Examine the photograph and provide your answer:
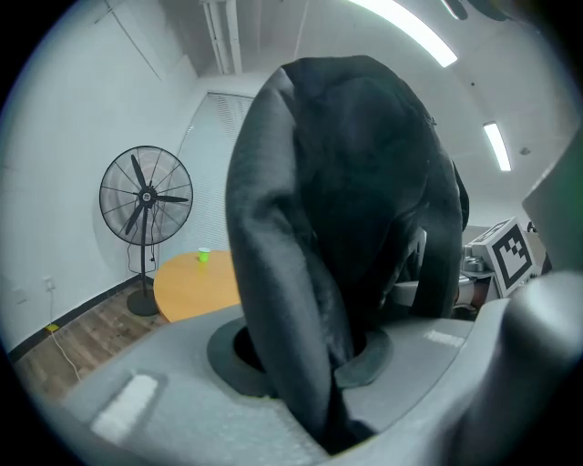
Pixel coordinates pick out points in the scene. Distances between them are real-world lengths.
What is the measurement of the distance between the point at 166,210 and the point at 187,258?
0.564 meters

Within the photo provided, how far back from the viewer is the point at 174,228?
95.5 centimetres

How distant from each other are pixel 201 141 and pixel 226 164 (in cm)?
40.5

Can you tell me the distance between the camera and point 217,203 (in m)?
1.210

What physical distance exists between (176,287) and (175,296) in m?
0.066

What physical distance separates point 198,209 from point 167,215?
30.6cm

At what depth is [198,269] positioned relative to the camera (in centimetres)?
64.0

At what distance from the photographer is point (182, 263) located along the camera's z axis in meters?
0.639

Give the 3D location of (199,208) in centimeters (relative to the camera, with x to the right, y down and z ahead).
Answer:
(-91.7, -22.5, 118.3)

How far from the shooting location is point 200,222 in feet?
3.933

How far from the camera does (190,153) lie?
43.55 inches

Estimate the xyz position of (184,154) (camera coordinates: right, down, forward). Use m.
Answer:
(-1.125, -0.807, 1.094)

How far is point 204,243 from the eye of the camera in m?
1.221

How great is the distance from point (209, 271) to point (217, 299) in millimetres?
253

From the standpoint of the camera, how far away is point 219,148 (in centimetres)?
115.6

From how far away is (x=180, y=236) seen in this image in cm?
116.7

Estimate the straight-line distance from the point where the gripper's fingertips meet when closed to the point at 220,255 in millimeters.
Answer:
1020

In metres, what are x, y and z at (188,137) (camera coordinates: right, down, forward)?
(-1.112, -1.000, 1.077)

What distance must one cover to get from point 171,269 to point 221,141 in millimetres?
1269
